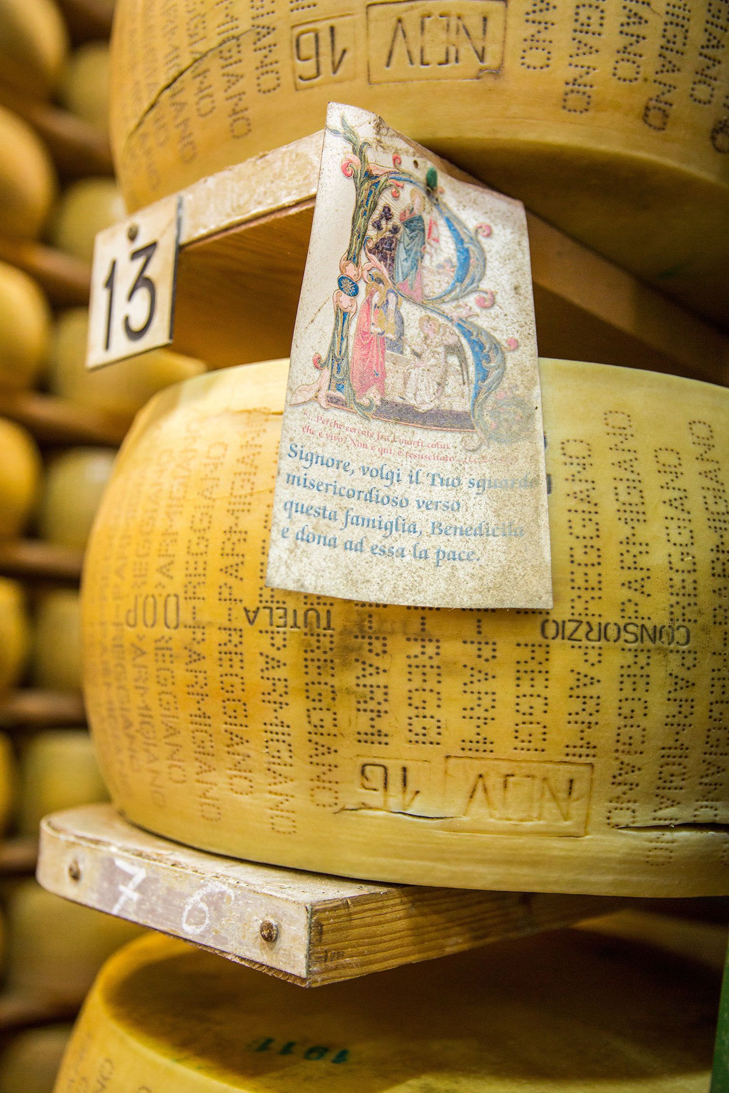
**Question:** What distance separates the cheese wheel located at (x=115, y=379) from the camera?
**Answer:** around 2.57m

